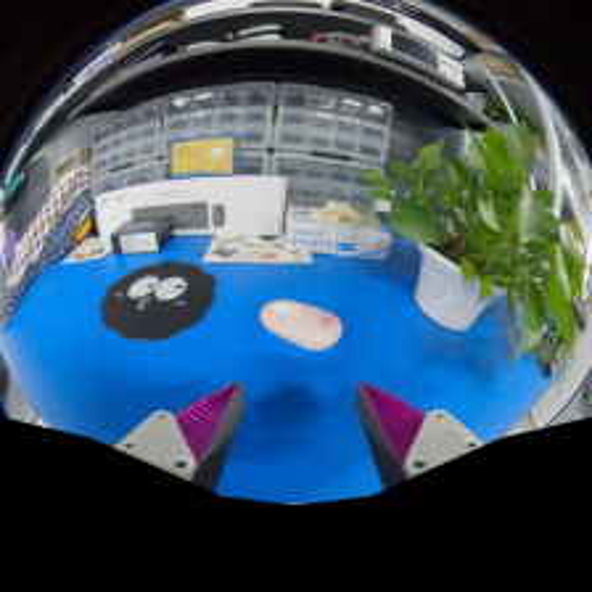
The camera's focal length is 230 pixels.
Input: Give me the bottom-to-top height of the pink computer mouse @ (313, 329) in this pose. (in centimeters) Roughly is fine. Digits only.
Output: 3
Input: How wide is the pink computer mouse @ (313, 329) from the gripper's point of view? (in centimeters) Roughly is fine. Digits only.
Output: 4
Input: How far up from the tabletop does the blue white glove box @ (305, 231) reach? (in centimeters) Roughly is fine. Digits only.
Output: 7
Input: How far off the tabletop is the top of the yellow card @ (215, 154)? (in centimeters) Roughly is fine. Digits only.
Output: 22
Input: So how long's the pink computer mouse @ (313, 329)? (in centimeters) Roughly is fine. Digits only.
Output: 9
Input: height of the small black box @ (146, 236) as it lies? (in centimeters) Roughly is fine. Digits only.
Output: 5
